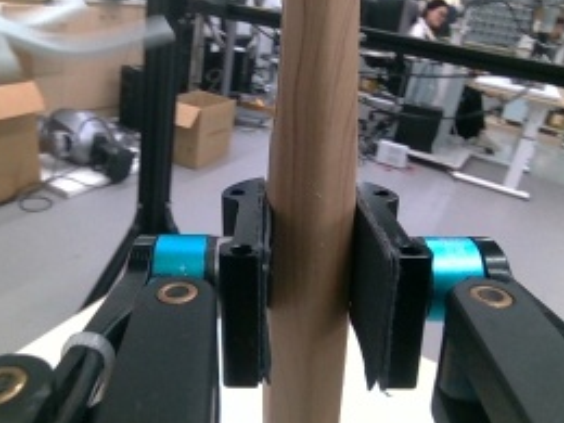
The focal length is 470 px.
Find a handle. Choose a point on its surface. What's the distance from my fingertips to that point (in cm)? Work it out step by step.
Where the fingertips would meet: at (300, 228), depth ≈ 11.4 cm
Handle: at (311, 207), depth ≈ 9.2 cm
Forward = object depth − fingertip depth = 9.2 − 11.4 = -2.2 cm
Right of the fingertips ≈ 0.0 cm
Down from the fingertips ≈ -0.5 cm
Distance = √(forward² + right² + down²) = √((-2.2)² + 0.0² + (-0.5)²) = 2.3 cm
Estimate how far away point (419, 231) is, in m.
2.41
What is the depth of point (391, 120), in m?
3.55
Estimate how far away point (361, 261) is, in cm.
9.0
